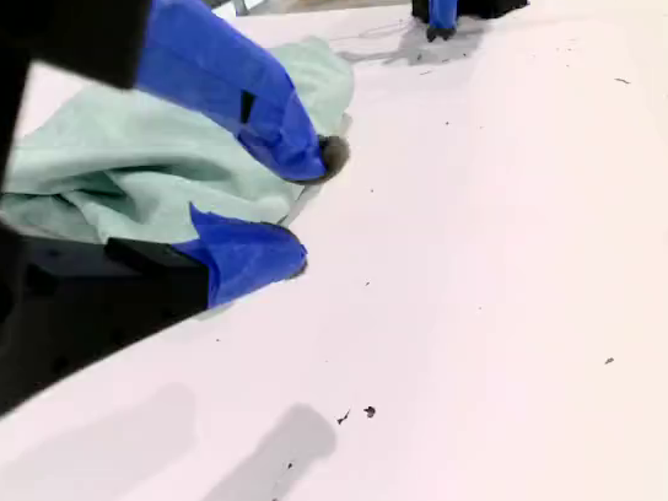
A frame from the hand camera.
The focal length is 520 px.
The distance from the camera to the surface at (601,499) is 11.6 cm.
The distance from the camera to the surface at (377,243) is 21.6 cm.
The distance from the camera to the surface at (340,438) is 13.8 cm.
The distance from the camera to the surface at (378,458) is 13.2 cm.
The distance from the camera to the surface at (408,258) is 20.5 cm.
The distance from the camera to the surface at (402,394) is 14.8 cm.
